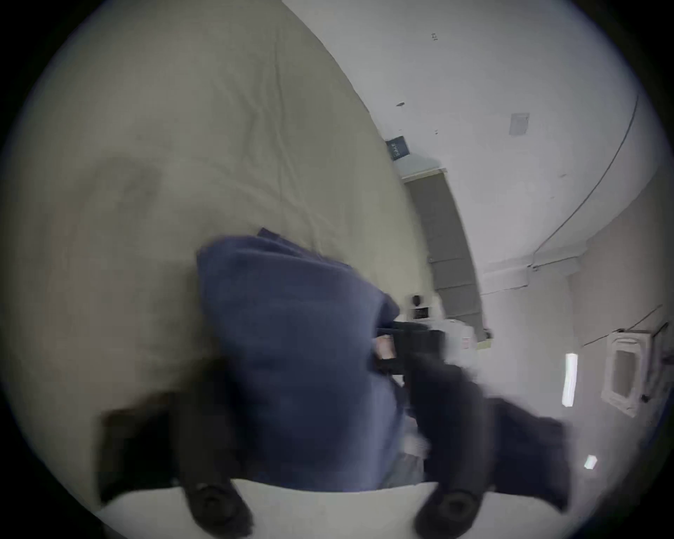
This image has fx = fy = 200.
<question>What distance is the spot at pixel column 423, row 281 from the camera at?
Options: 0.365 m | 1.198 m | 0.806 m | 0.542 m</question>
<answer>0.806 m</answer>
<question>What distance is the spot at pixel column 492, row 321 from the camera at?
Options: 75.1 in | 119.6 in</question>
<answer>119.6 in</answer>
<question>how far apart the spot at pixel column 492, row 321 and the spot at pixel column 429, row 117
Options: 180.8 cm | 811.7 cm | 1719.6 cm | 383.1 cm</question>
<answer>383.1 cm</answer>
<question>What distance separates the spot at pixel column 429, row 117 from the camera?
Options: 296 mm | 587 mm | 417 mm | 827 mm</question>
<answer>827 mm</answer>
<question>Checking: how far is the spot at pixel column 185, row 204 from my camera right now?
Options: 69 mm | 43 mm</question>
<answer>69 mm</answer>
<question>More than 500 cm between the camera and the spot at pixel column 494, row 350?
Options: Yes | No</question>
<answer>No</answer>
